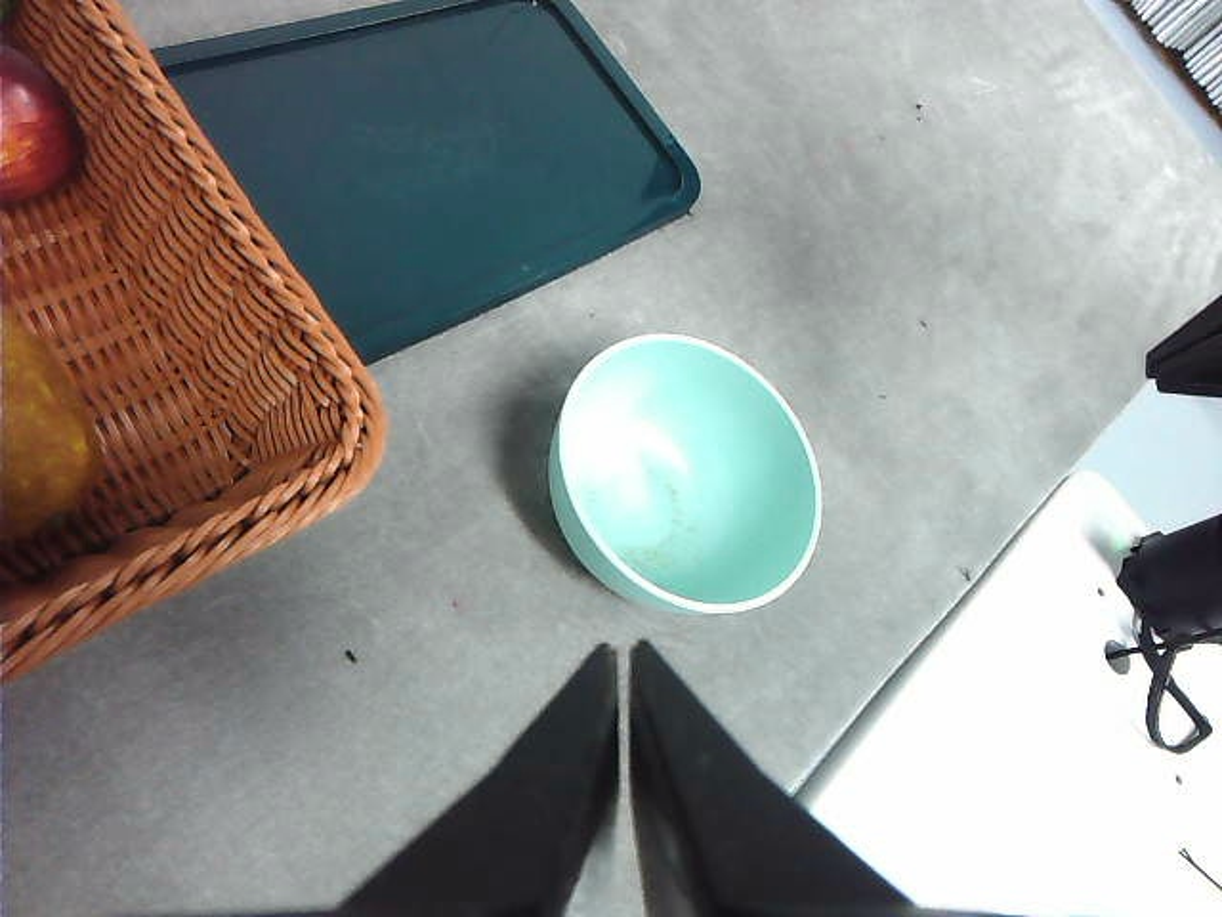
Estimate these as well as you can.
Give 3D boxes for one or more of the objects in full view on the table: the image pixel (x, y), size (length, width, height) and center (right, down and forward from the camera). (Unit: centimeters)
1. mint green bowl: [680, 476], [12.4, 11.8, 4.5], [2.6, 1.2, 37.8] cm

